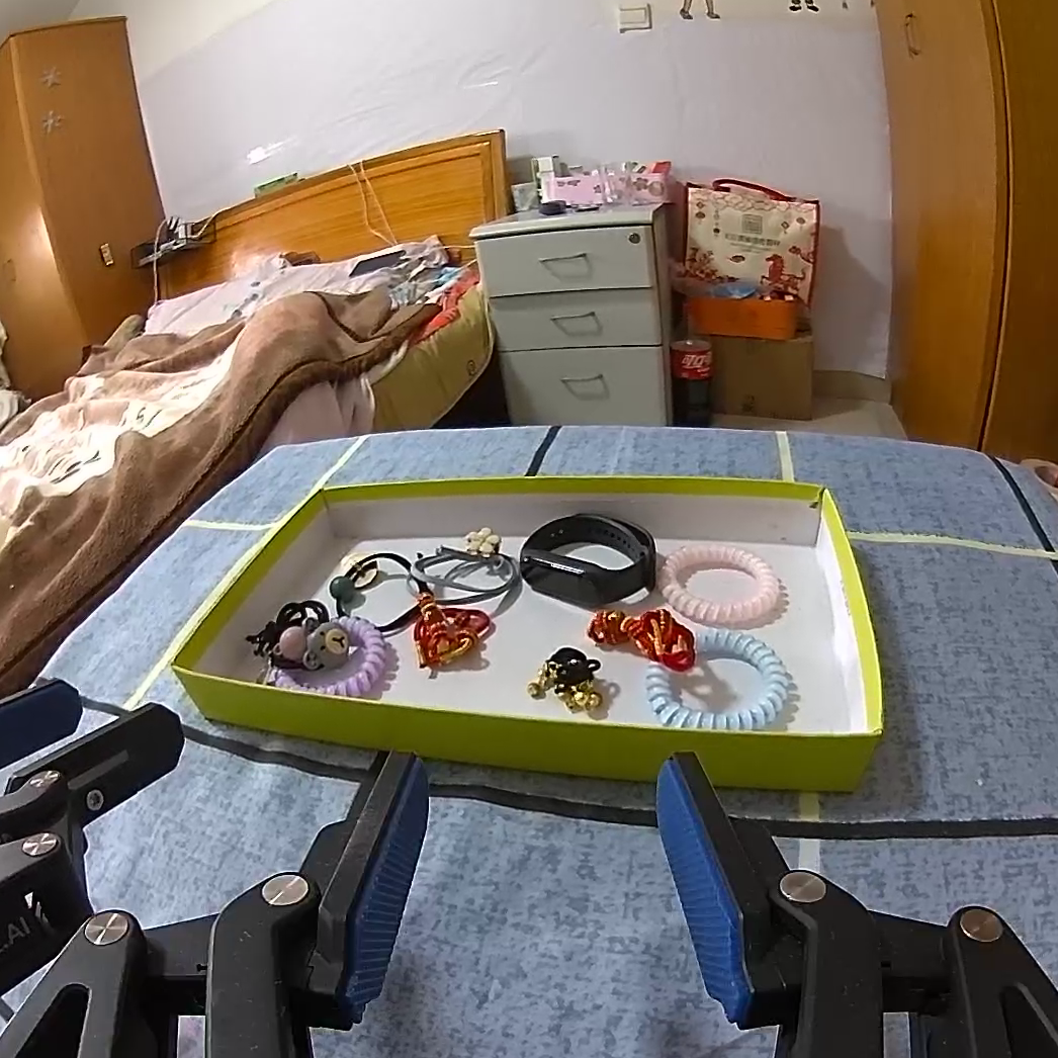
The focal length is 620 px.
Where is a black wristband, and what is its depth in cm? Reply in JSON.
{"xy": [572, 580], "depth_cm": 26.7}
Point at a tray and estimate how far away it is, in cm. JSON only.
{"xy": [416, 525], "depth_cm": 34.0}
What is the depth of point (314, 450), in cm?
47.1
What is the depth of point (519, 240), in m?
1.151
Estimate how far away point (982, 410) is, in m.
0.814
